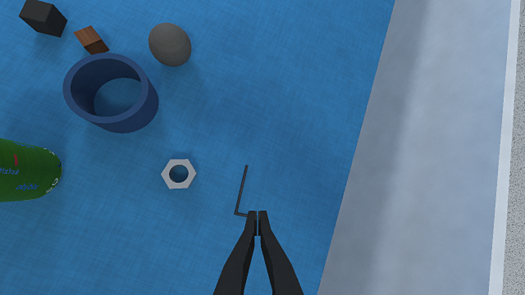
end effector to the block located at (91, 40) axial: 6 inches
vertical TCP jog to the roll of tape located at (101, 74) in wrist frame: Up by 5 inches
remaining gripper advance to the cube located at (43, 17): 6 inches
distance from fingertips to the hex key located at (240, 193): 5 inches
the ball located at (170, 44) relative offset (hand frame): Left by 4 inches; up by 7 inches; forward by 5 inches
TCP vertical move in camera frame for the block located at (91, 40): Up
